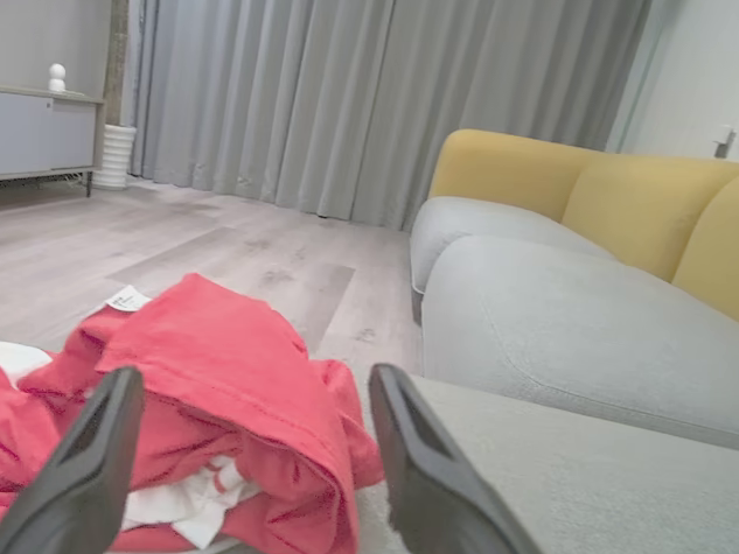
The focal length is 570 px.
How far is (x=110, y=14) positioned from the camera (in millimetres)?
3170

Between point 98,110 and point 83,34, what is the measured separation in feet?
2.036

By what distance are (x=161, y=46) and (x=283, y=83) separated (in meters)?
0.836

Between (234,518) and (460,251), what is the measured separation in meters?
1.311

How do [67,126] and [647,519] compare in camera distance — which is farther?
[67,126]

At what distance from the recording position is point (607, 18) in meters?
3.531

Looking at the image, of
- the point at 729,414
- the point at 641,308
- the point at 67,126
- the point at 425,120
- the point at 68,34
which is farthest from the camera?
the point at 425,120

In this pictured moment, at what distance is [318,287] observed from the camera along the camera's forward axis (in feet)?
6.824

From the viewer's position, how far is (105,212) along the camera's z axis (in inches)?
98.91

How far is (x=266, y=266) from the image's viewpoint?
221.7cm

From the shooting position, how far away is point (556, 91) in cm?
361.1

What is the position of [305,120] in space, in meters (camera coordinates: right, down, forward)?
(-0.414, -0.983, 3.705)

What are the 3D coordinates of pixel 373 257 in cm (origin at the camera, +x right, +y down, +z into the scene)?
(0.9, -9.2, 281.5)

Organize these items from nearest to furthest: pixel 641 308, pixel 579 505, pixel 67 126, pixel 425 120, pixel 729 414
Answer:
pixel 579 505 → pixel 729 414 → pixel 641 308 → pixel 67 126 → pixel 425 120

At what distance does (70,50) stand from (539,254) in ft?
9.011

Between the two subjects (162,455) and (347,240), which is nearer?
(162,455)

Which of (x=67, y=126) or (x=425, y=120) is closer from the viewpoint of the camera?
(x=67, y=126)

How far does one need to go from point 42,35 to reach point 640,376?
9.944ft

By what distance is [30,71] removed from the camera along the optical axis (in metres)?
2.620

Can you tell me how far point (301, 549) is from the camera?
9.21 inches

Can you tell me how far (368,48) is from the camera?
3599 mm

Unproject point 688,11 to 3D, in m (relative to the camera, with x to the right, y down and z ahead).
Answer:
(1.414, -1.194, 2.982)

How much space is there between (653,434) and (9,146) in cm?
236.9
